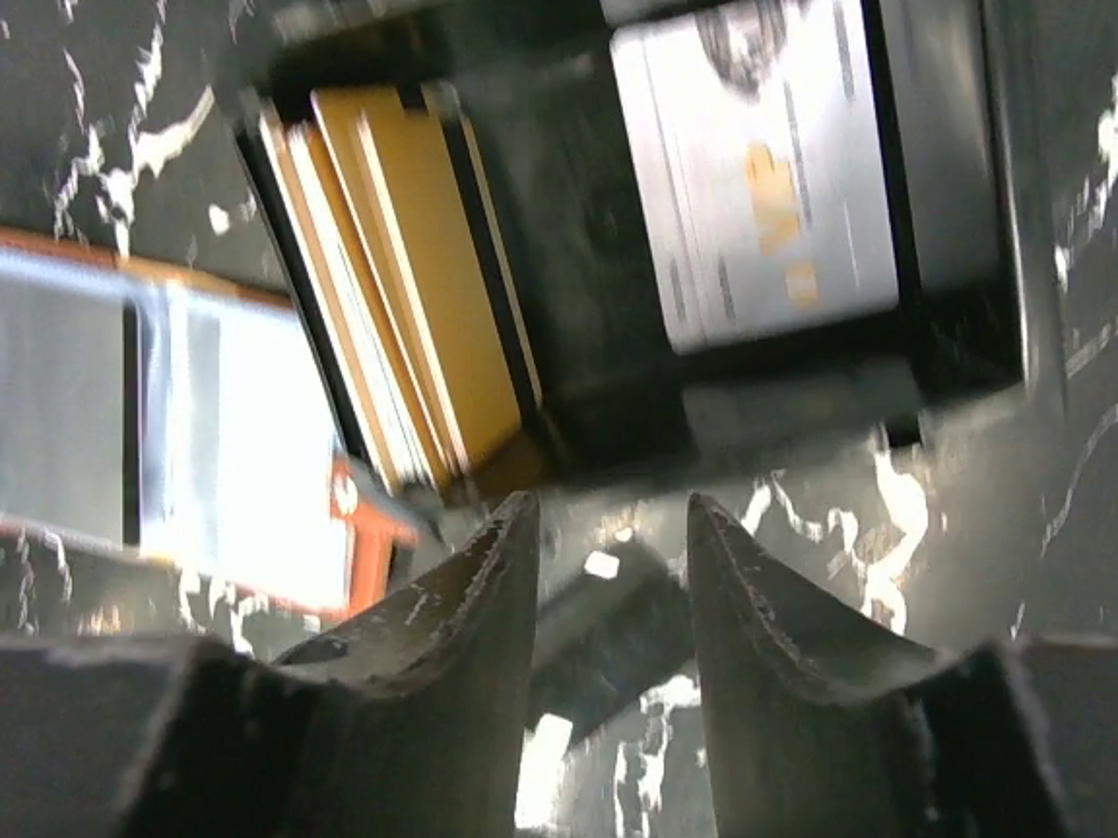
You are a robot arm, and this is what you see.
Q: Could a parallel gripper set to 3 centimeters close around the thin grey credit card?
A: No
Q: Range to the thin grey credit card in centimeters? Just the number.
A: 20.7
